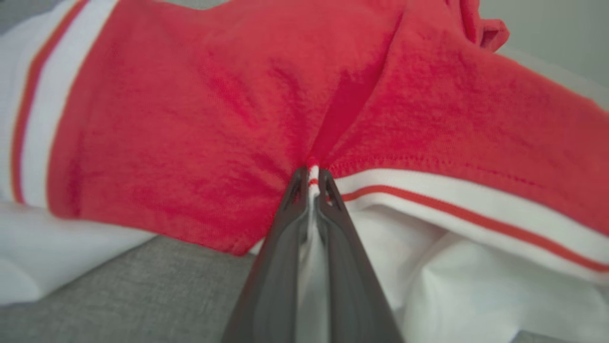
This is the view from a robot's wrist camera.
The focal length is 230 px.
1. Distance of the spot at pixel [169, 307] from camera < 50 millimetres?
Nope.
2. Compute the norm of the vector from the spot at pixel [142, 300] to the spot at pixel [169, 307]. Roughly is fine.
I'd say 8 millimetres.
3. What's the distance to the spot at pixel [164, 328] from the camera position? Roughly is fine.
The spot at pixel [164, 328] sits about 61 millimetres away.
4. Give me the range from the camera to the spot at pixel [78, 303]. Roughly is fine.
Somewhere near 60 millimetres.
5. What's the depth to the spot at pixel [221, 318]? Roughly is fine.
It's about 64 millimetres away.
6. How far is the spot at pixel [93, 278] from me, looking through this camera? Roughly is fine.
63 millimetres.
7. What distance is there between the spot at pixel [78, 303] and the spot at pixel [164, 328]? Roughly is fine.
Estimated: 25 millimetres.
